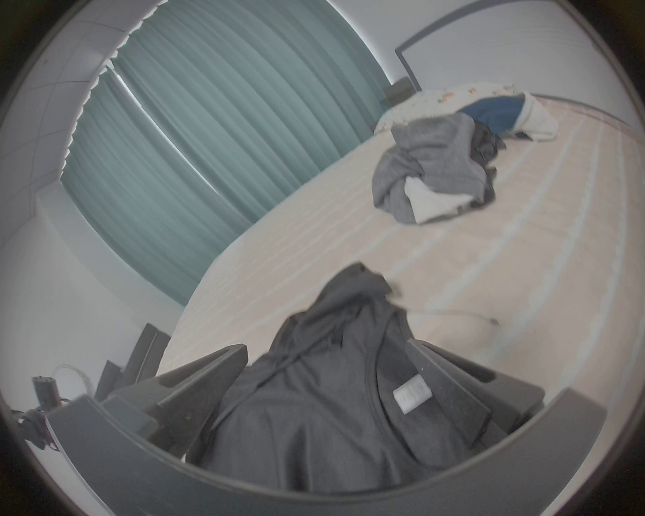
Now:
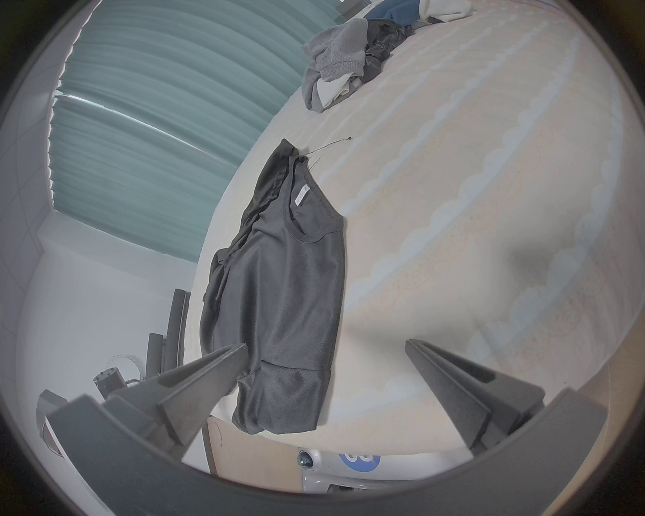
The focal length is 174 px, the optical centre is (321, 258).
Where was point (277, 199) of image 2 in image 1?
[341, 354]
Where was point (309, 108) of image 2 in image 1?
[378, 206]
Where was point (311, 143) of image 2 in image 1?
[403, 281]
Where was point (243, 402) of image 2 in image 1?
out of view
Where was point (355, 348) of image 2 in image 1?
out of view
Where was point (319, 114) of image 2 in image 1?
[402, 225]
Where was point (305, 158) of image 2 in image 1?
[402, 312]
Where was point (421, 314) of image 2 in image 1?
out of view
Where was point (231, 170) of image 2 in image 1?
[243, 223]
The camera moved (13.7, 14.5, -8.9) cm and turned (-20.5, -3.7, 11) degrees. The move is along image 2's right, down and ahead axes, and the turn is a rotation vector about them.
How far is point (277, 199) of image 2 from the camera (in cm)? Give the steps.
In image 1: (341, 354)
Lens distortion: too large to triangulate
Depth by eye ≈ 30.8 cm
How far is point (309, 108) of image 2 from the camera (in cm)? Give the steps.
In image 1: (378, 206)
Lens distortion: too large to triangulate
Depth by eye ≈ 36.8 cm
